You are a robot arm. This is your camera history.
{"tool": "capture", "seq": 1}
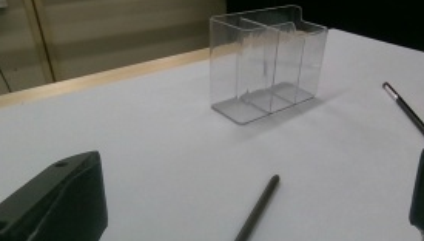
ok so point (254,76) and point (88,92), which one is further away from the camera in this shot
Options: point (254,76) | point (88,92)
point (88,92)
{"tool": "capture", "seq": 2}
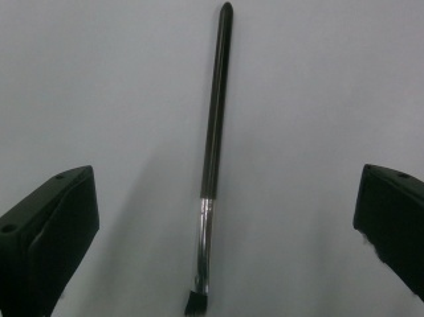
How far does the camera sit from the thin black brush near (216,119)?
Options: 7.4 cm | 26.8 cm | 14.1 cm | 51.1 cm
14.1 cm
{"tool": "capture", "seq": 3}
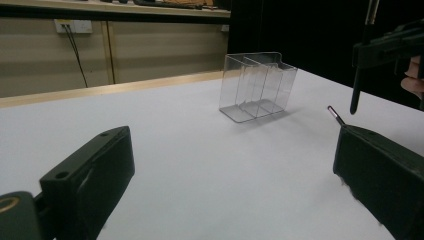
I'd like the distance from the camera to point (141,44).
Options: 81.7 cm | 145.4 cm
145.4 cm
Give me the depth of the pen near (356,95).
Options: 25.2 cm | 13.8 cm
25.2 cm
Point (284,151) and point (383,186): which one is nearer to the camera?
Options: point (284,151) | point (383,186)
point (383,186)
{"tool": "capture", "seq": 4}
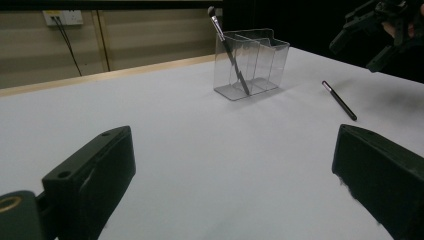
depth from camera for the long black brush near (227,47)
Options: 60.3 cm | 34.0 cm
34.0 cm
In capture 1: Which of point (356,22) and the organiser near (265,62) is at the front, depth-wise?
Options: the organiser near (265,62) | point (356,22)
the organiser near (265,62)
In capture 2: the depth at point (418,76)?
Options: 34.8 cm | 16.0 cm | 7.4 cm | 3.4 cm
16.0 cm
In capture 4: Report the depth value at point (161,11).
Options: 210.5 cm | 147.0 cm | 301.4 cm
147.0 cm
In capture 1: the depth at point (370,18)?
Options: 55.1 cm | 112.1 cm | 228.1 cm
112.1 cm
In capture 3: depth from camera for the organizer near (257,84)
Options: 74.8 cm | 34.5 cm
34.5 cm
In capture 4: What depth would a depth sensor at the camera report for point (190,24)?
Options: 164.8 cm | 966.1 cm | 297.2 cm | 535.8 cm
164.8 cm
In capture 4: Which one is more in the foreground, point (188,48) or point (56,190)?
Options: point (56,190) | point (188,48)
point (56,190)
